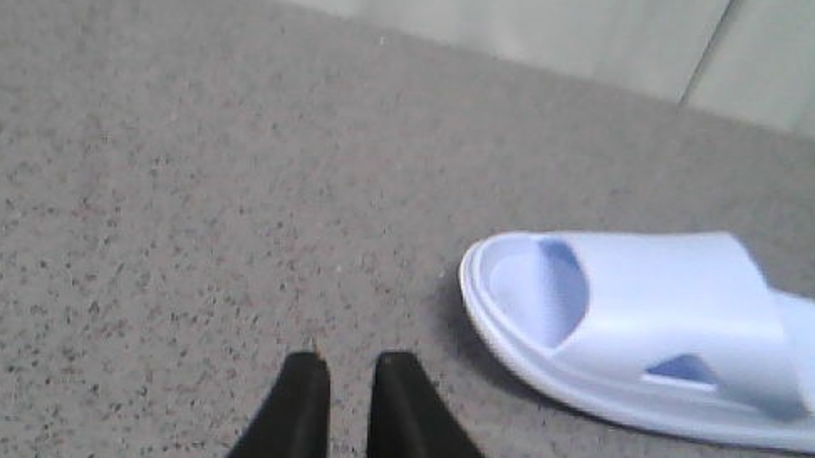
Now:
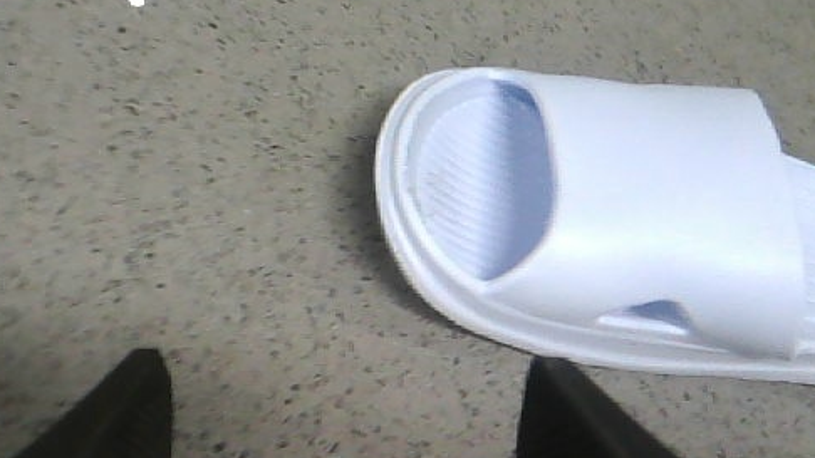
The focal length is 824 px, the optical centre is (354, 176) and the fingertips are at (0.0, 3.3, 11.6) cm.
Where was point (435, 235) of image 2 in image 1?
[511, 320]
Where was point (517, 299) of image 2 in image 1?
[577, 358]
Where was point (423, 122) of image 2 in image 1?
[489, 259]
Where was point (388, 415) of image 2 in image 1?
[496, 452]
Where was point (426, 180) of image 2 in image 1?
[498, 292]
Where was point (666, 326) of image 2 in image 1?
[699, 384]
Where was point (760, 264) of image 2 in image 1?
[753, 325]
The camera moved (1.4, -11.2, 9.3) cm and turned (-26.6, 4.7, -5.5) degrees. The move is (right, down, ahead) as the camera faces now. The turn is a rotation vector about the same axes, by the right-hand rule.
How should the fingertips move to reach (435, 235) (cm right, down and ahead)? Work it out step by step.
In image 1: (511, 320)
Lens distortion: small
Without the rotation = (511, 320) rotated by (26.6, -4.7, 5.5) degrees = (448, -58)
Shift in y = -58 - 235 = -293 px
Pixels from centre = -58 - 176 = -234 px
Depth = (focal length * move down - pixels from centre * move ahead) / shift = (824 * (-11.2) - (-234) * 9.3) / (-293) = (-9228.8 - (-2176.2)) / (-293) = -7052.6 / (-293) = 24.1 cm
Right of the camera = (x - centre x) * depth / focal length = (435 - 354) * 24.1 / 824 = 2.4 cm
Down from the camera = (y - centre y) * depth / focal length = (235 - 176) * 24.1 / 824 = 1.7 cm
From the fingertips = (right, down, depth) - fingertips = (2.4, 1.7, 24.1) - (0.0, 3.3, 11.6) = (2.4, -1.6, 12.5) cm
Between the fingers? no
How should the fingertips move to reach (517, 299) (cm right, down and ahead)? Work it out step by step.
In image 1: (577, 358)
Lens distortion: small
Without the rotation = (577, 358) rotated by (26.6, -4.7, 5.5) degrees = (506, -14)
Shift in y = -14 - 299 = -313 px
Pixels from centre = -14 - 176 = -190 px
Depth = (focal length * move down - pixels from centre * move ahead) / shift = (824 * (-11.2) - (-190) * 9.3) / (-313) = (-9228.8 - (-1767)) / (-313) = -7461.8 / (-313) = 23.8 cm
Right of the camera = (x - centre x) * depth / focal length = (517 - 354) * 23.8 / 824 = 4.7 cm
Down from the camera = (y - centre y) * depth / focal length = (299 - 176) * 23.8 / 824 = 3.6 cm
From the fingertips = (right, down, depth) - fingertips = (4.7, 3.6, 23.8) - (0.0, 3.3, 11.6) = (4.7, 0.3, 12.2) cm
Between the fingers? no
